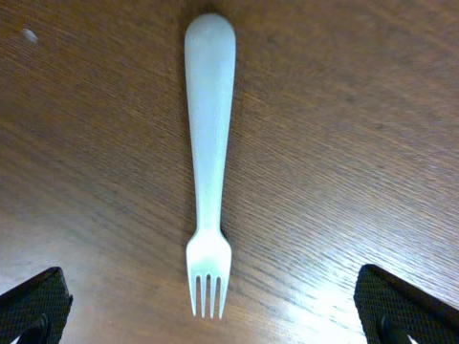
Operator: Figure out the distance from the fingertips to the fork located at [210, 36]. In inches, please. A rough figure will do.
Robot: Something like 4 in.
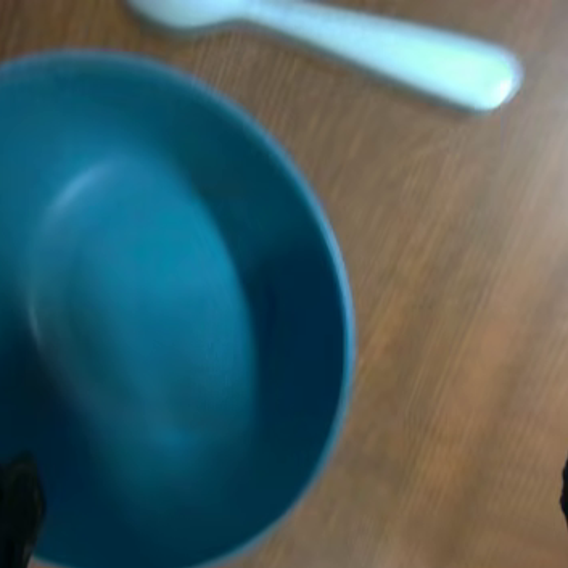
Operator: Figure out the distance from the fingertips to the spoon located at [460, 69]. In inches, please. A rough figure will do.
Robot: Something like 6 in.
